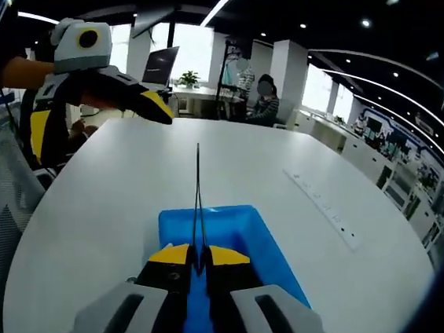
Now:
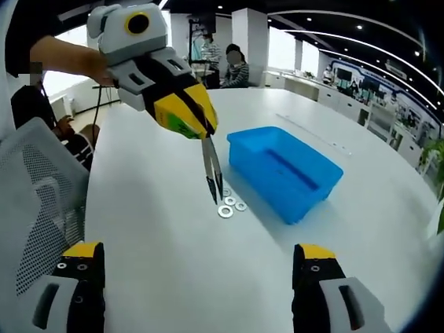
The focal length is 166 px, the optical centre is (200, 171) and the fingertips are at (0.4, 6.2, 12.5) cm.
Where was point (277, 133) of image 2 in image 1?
[249, 217]
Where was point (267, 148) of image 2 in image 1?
[234, 232]
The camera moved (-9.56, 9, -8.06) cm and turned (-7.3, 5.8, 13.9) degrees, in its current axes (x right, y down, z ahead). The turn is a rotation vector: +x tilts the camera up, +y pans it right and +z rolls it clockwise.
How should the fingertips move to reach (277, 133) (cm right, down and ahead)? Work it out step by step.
Same point in image 1: (249, 217)
Lens distortion: too large to triangulate
Depth by eye: about 29.3 cm
Right of the camera: about 15.1 cm
Down from the camera: about -7.3 cm
Offset = (right, down, depth) - fingertips = (15.1, -7.3, 29.3) - (0.4, 6.2, 12.5) = (14.7, -13.5, 16.8) cm
Is that point where the fingertips would close? no
